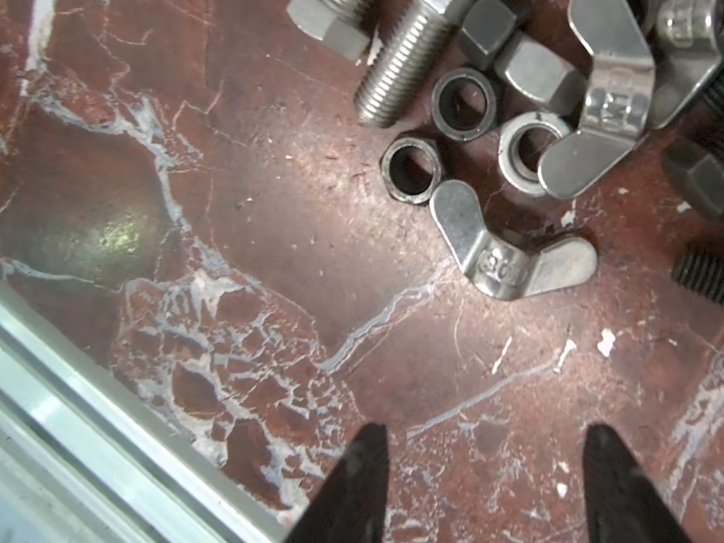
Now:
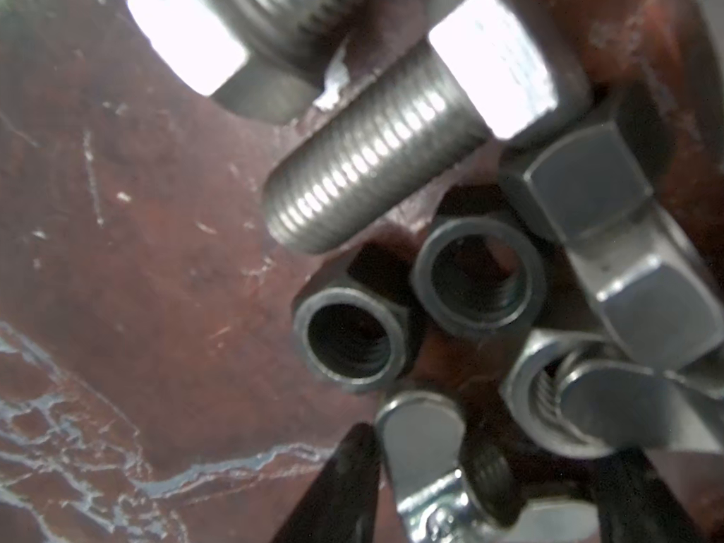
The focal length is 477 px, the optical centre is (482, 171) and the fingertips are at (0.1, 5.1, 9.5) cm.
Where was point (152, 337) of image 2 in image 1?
[314, 244]
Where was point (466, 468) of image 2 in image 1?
[492, 229]
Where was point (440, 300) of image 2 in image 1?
[449, 127]
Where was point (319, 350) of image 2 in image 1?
[397, 182]
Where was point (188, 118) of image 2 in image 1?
[314, 99]
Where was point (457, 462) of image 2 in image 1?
[483, 220]
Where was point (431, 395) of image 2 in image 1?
[455, 180]
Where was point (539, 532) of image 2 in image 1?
[557, 274]
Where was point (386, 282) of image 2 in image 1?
[422, 132]
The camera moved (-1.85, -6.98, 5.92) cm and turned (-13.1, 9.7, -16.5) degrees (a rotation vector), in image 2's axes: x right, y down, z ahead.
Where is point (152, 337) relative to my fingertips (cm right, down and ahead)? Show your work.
Same point in image 1: (314, 244)
Lens distortion: small
With the camera's turn undone = (314, 244) rotated by (13.1, -9.7, 16.5) degrees = (217, 70)
Shift in y = 70 - 337 = -267 px
Pixels from centre = 70 - 171 = -101 px
Depth = (focal length * move down - pixels from centre * move ahead) / shift = (477 * (-6.98) - (-101) * 5.92) / (-267) = (-3329.46 - (-597.92)) / (-267) = -2731.54 / (-267) = 10.2 cm
Right of the camera ~ -7.1 cm
Down from the camera ~ 3.3 cm
From the fingertips = (right, down, depth) - fingertips = (-7.1, 3.3, 10.2) - (0.1, 5.1, 9.5) = (-7.2, -1.8, 0.7) cm
Between the fingers? no
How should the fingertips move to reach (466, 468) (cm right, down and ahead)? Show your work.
Same point in image 1: (492, 229)
Lens distortion: small
With the camera's turn undone = (492, 229) rotated by (13.1, -9.7, 16.5) degrees = (410, 109)
Shift in y = 109 - 468 = -359 px
Pixels from centre = 109 - 171 = -62 px
Depth = (focal length * move down - pixels from centre * move ahead) / shift = (477 * (-6.98) - (-62) * 5.92) / (-359) = (-3329.46 - (-367.04)) / (-359) = -2962.42 / (-359) = 8.3 cm
Right of the camera ~ -0.3 cm
Down from the camera ~ 4.8 cm
From the fingertips = (right, down, depth) - fingertips = (-0.3, 4.8, 8.3) - (0.1, 5.1, 9.5) = (-0.4, -0.3, -1.2) cm
Between the fingers? yes
